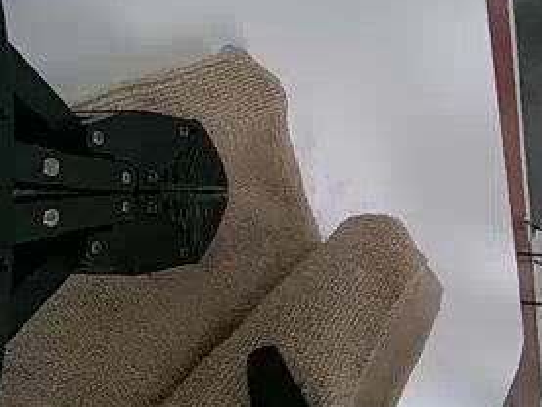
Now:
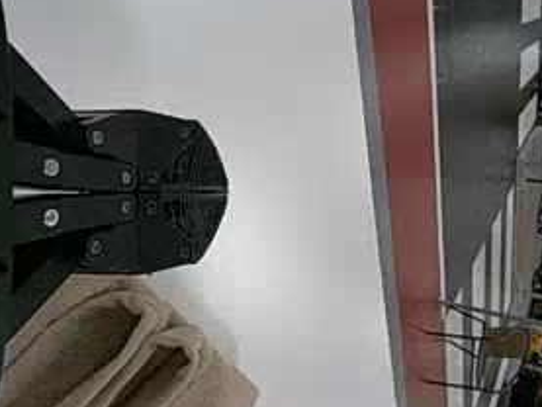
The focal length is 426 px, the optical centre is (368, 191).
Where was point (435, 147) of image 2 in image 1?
[512, 57]
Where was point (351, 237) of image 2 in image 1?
[472, 93]
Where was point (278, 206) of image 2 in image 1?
[398, 33]
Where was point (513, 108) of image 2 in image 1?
out of view
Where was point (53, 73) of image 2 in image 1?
out of view
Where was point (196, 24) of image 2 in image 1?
out of view
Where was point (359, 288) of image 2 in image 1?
[482, 157]
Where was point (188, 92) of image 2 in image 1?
out of view
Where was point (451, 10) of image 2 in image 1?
out of view
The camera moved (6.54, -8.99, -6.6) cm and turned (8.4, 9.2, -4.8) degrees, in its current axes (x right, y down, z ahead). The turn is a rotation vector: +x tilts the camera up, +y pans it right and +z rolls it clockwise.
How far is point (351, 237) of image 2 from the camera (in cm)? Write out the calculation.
Same point in image 1: (472, 93)
Lens distortion: small
With the camera's turn undone = (472, 93) rotated by (-8.4, -9.2, 4.8) degrees = (405, 165)
Disparity in y = 165 - 237 = -72 px
Pixels from centre = 165 - 191 = -26 px
Depth = (focal length * move down - pixels from centre * move ahead) / disparity = (426 * (-8.99) - (-26) * (-6.6)) / (-72) = (-3829.74 - 171.6) / (-72) = -4001.34 / (-72) = 55.6 cm
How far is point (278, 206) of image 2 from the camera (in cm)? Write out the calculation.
Same point in image 1: (398, 33)
Lens distortion: small
With the camera's turn undone = (398, 33) rotated by (-8.4, -9.2, 4.8) degrees = (340, 101)
Disparity in y = 101 - 206 = -105 px
Pixels from centre = 101 - 191 = -90 px
Depth = (focal length * move down - pixels from centre * move ahead) / disparity = (426 * (-8.99) - (-90) * (-6.6)) / (-105) = (-3829.74 - 594) / (-105) = -4423.74 / (-105) = 42.1 cm
